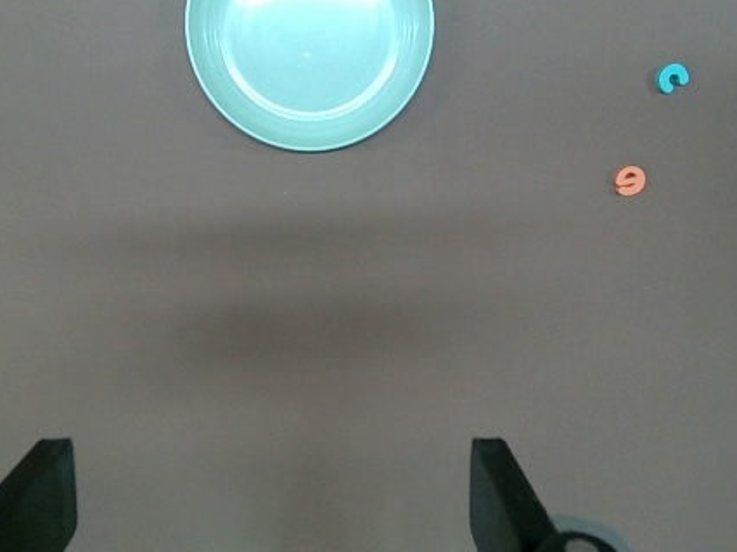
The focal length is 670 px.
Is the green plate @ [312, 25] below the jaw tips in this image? no
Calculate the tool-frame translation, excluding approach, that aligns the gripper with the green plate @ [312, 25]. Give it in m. right 0.006 m, up 0.170 m
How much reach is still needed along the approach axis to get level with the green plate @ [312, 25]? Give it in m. 0.399 m
